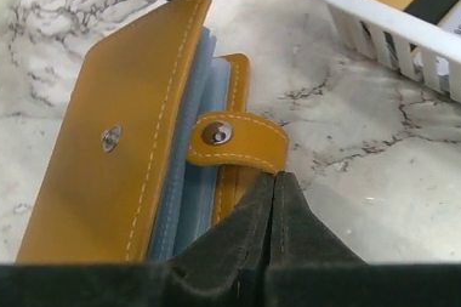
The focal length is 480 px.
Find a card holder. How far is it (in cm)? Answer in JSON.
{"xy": [160, 147], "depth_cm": 12.4}
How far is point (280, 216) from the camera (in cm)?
10.4
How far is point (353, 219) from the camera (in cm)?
14.9
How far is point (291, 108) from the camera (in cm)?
17.5
